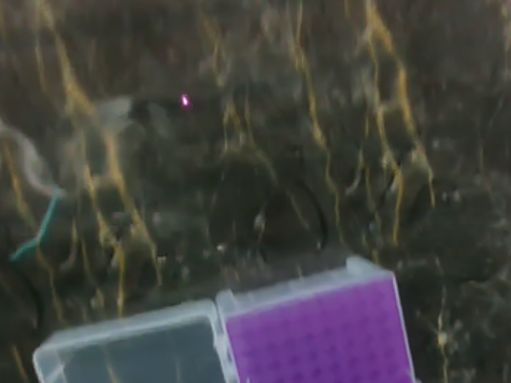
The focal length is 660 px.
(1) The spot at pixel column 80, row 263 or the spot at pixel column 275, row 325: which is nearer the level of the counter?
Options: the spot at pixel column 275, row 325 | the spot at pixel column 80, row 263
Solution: the spot at pixel column 80, row 263
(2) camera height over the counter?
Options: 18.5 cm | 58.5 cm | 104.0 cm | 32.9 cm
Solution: 32.9 cm
